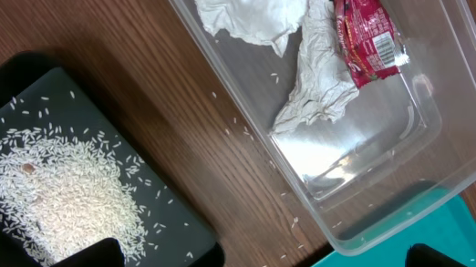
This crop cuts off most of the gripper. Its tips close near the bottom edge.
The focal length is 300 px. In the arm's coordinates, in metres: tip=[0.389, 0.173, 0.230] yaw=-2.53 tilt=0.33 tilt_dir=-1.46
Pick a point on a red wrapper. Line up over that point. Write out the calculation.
Red wrapper: at (367, 30)
Spot straight below the gripper: (230, 144)
Gap right in the picture ≈ 0.127 m
Gap up in the picture ≈ 0.115 m
Picture right, in the arm's axes = (cos(yaw), sin(yaw)) = (cos(-2.53), sin(-2.53)) = (-0.819, -0.574)
Picture up, in the arm's axes = (-sin(yaw), cos(yaw)) = (0.574, -0.819)
Move = gap right · picture right + gap up · picture up = 0.127 · (-0.819, -0.574) + 0.115 · (0.574, -0.819) = (-0.038, -0.167) m
New position = tip + move = (0.389, 0.173) + (-0.038, -0.167) = (0.351, 0.006) m
Distance to move = √((-0.038)² + (-0.167)²) = 0.171 m
Lined up already (within 0.02 m)? 0.171 ≥ 0.02, so no
